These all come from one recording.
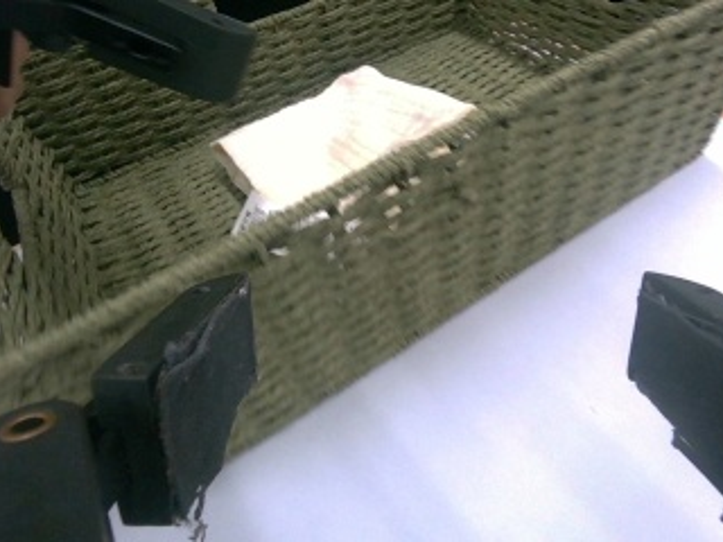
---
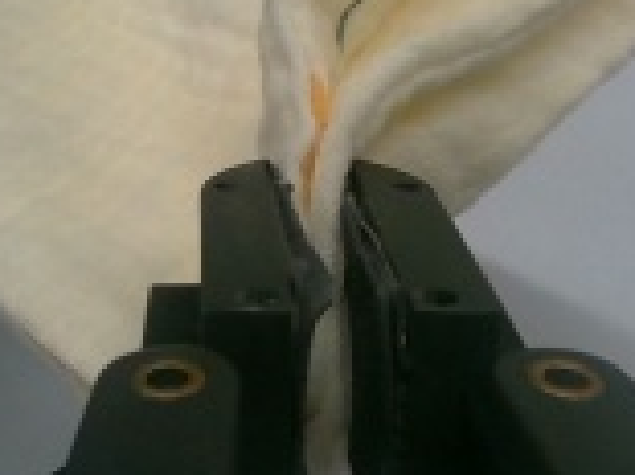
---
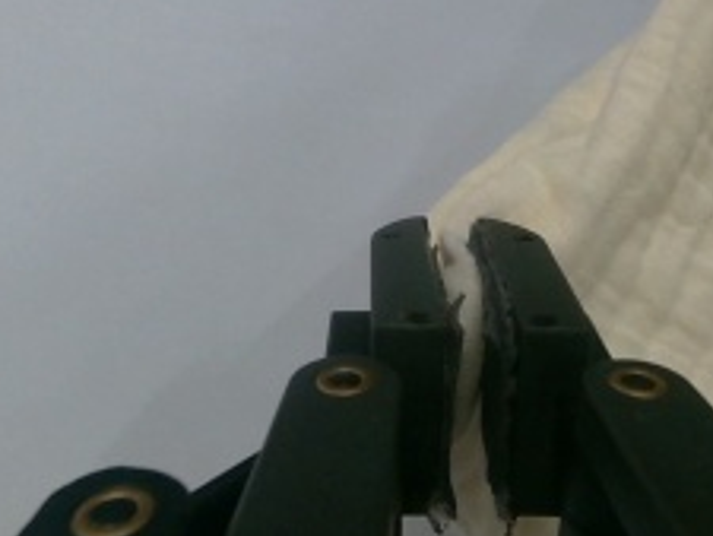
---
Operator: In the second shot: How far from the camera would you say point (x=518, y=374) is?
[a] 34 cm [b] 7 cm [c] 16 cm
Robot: b
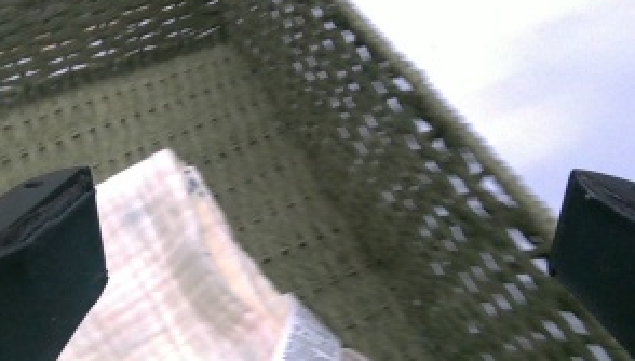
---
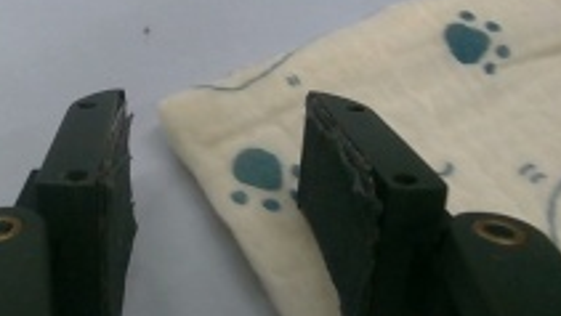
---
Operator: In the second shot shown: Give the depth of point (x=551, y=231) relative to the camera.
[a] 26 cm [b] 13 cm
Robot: a
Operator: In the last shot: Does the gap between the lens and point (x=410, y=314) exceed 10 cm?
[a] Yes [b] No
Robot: b
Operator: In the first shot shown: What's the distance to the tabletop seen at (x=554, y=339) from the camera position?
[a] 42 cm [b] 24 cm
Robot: b
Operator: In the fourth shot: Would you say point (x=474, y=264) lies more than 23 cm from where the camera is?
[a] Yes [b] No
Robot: b
